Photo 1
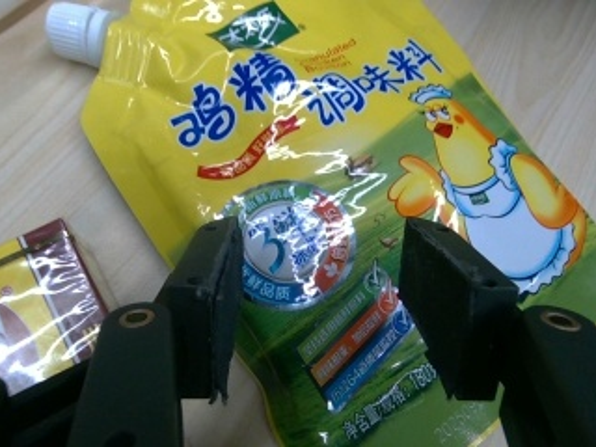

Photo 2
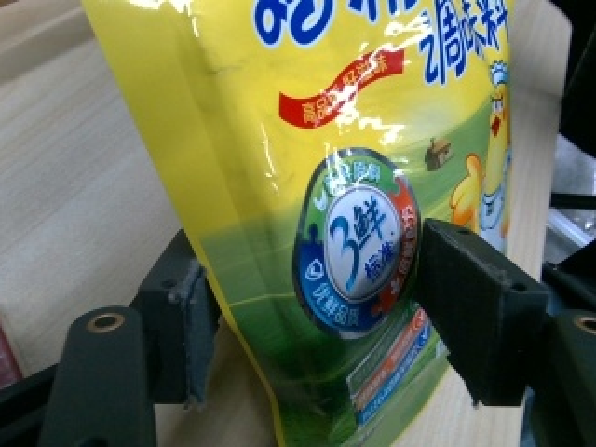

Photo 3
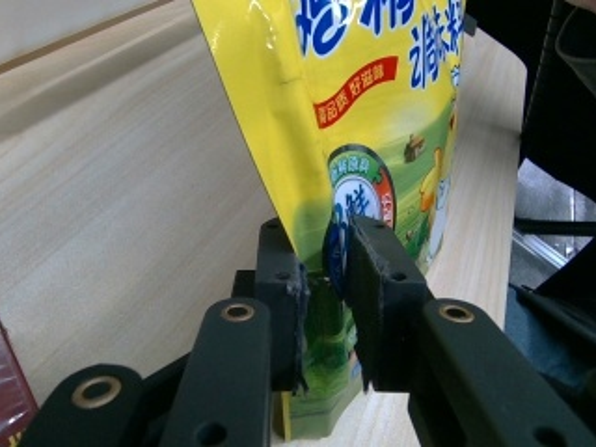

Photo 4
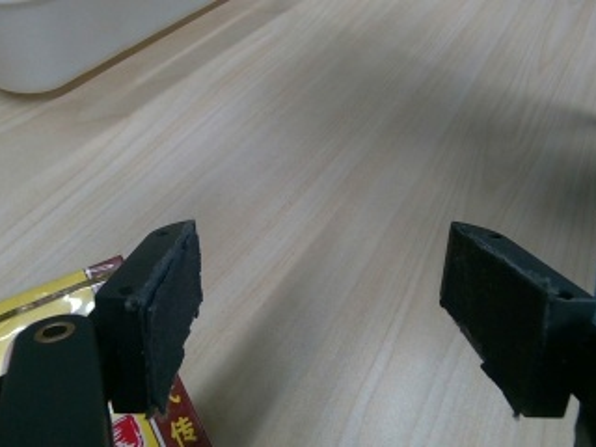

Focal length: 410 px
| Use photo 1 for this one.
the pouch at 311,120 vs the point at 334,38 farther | The point at 334,38 |
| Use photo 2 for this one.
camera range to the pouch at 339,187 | 76 mm |
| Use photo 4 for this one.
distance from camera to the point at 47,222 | 152 mm |
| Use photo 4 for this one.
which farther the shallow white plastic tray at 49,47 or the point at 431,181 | The point at 431,181 |
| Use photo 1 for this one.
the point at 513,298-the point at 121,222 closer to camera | The point at 513,298 |
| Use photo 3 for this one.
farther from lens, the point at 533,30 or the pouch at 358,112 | The point at 533,30 |
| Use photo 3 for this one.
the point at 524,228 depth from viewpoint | 1436 mm |
